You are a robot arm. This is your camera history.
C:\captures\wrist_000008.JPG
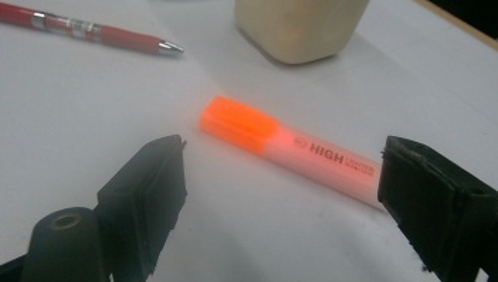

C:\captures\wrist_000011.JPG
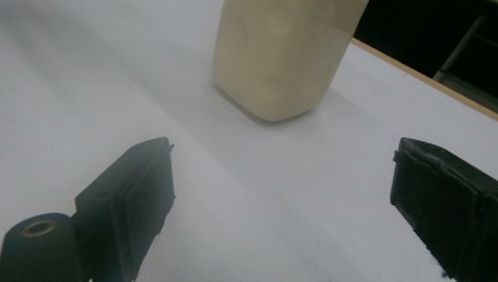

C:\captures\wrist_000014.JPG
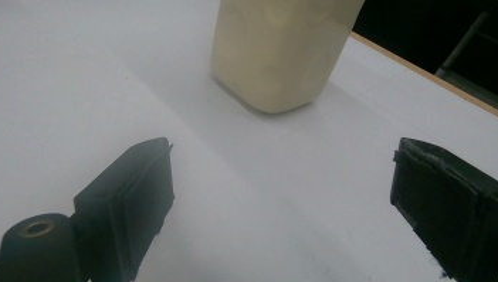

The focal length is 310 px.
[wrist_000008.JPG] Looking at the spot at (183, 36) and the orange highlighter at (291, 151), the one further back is the spot at (183, 36).
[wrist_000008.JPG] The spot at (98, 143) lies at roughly 16.1 centimeters from the camera.
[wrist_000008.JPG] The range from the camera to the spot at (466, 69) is 30.4 centimeters.
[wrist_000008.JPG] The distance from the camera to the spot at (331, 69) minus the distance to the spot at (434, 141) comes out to 3.3 centimeters.
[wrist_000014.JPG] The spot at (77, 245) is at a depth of 6.2 centimeters.
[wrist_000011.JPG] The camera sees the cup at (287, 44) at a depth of 19.5 centimeters.
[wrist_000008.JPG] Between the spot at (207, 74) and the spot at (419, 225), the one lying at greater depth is the spot at (207, 74).
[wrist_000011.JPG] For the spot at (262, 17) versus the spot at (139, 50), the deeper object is the spot at (139, 50).
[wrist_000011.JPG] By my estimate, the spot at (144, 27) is 32.5 centimeters from the camera.
